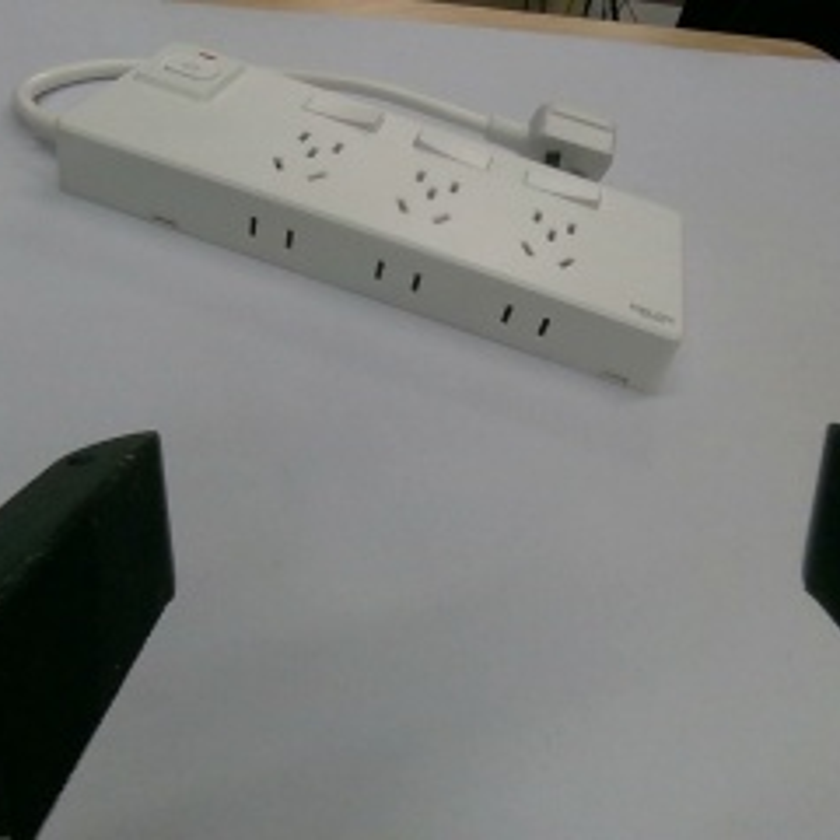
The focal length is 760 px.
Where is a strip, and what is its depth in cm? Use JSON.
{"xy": [369, 211], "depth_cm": 24.7}
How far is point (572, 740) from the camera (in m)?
0.165
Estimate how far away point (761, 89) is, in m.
0.505
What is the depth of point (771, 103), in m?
0.491
